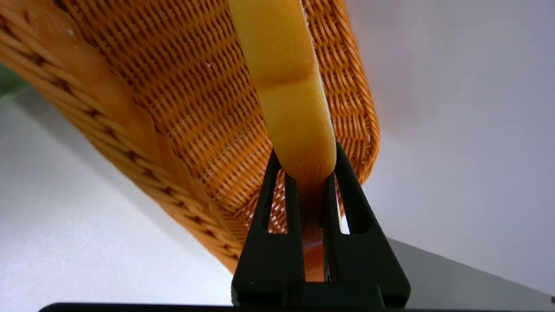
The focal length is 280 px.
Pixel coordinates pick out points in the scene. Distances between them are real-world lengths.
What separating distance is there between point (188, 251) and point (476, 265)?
35.9cm

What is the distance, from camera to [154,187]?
138 millimetres

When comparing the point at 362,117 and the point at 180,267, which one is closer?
the point at 180,267

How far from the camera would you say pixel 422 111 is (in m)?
0.26

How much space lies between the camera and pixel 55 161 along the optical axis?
181 mm

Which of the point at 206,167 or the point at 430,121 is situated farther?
the point at 430,121

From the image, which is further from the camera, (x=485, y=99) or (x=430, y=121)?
(x=430, y=121)

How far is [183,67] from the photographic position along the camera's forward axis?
0.695 feet

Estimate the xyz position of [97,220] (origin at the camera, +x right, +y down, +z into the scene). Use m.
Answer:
(-0.132, 0.045, 0.202)

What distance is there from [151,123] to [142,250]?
4.19 inches

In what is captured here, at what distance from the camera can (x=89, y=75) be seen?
12.9cm

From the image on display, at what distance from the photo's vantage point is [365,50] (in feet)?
0.82

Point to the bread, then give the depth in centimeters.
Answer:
[282, 64], 8.5 centimeters

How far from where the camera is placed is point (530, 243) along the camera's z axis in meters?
0.29

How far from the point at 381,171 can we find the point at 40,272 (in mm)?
339

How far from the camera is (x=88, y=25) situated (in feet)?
0.56

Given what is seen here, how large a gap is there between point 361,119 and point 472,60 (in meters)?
0.10

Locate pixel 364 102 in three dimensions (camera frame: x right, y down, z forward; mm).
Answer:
(80, -52, 264)
